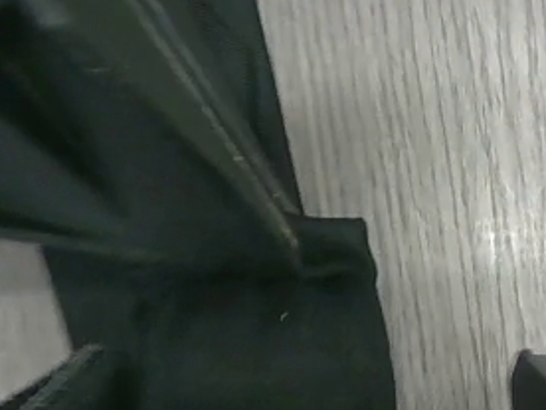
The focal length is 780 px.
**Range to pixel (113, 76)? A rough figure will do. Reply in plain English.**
The camera is 120 millimeters from pixel (113, 76).

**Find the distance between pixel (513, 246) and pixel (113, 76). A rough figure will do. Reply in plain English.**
That's roughly 94 millimeters.

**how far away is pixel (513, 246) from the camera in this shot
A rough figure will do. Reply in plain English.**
I'd estimate 167 millimeters.

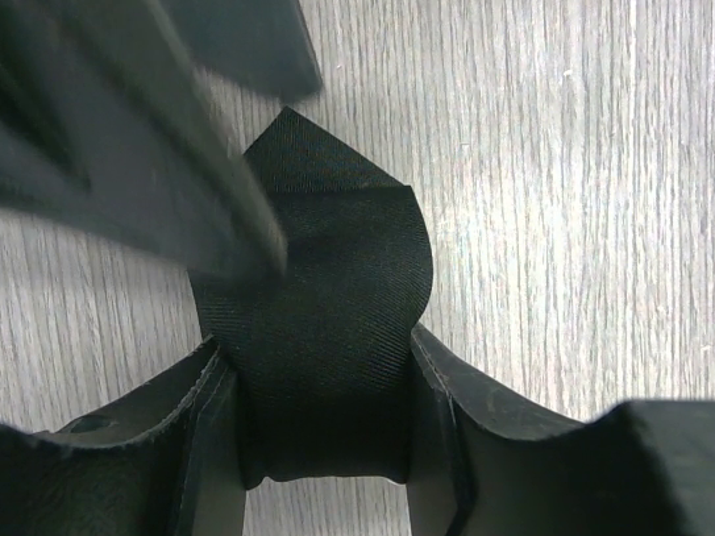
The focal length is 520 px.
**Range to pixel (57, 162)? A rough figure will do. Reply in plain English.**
The camera is 72 millimeters from pixel (57, 162).

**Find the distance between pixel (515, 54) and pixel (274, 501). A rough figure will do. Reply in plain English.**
That's roughly 155 millimeters.

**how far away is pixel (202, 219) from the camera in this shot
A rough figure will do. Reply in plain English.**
I'd estimate 80 millimeters.

